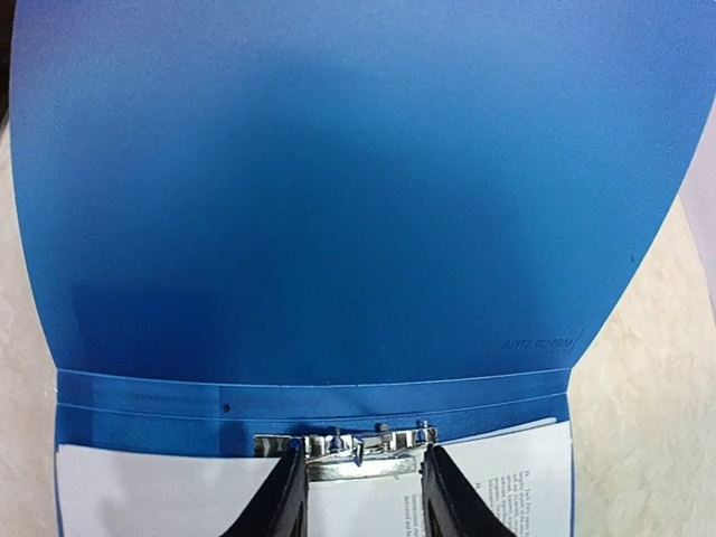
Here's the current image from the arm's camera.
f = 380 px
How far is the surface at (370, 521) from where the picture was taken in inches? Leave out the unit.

6.7

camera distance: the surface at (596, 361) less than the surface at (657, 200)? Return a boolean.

False

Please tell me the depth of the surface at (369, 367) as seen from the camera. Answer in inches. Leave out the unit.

7.5

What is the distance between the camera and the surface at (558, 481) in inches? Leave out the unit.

8.0

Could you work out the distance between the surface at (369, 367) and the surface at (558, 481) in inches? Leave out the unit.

6.2

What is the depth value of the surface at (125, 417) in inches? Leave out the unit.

6.3

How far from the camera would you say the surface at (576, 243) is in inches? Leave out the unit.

6.4

